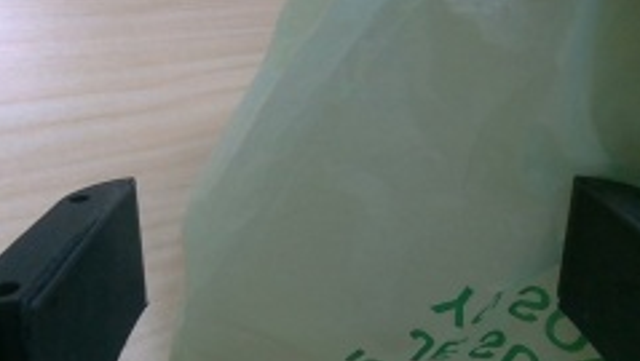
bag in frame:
Yes
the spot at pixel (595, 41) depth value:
3.3 inches
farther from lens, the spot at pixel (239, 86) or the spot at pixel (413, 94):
The spot at pixel (239, 86)
